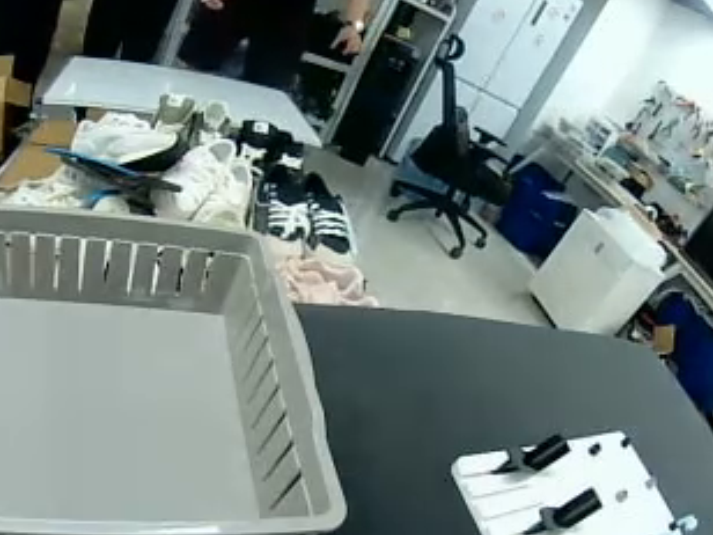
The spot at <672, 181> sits 304.3 centimeters from the camera.
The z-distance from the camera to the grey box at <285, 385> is 27.8 centimeters.
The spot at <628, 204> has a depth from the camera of 274.3 centimeters.
